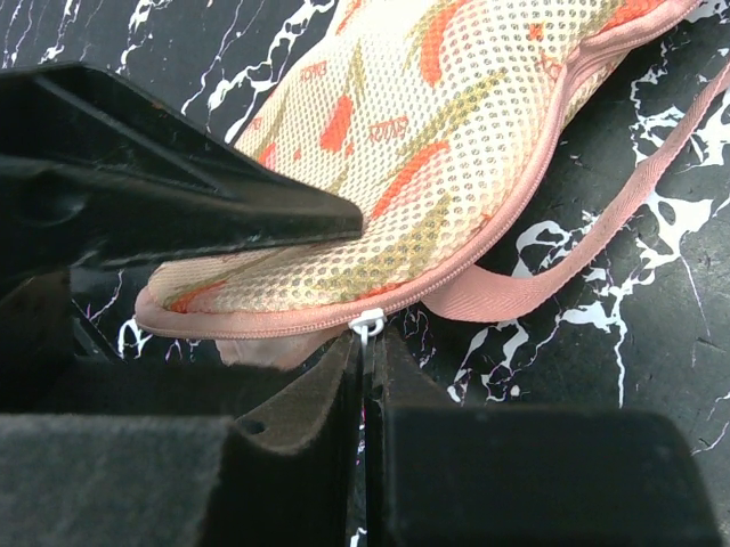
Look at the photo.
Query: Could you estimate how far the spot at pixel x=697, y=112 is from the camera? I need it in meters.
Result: 0.181 m
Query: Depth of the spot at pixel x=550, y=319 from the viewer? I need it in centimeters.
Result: 20.4 cm
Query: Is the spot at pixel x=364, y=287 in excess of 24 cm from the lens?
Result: Nope
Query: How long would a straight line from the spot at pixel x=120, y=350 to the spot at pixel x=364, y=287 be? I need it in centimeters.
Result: 27.2 cm
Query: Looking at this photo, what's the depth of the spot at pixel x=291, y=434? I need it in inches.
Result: 2.7 in
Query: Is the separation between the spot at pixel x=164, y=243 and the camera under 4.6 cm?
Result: Nope
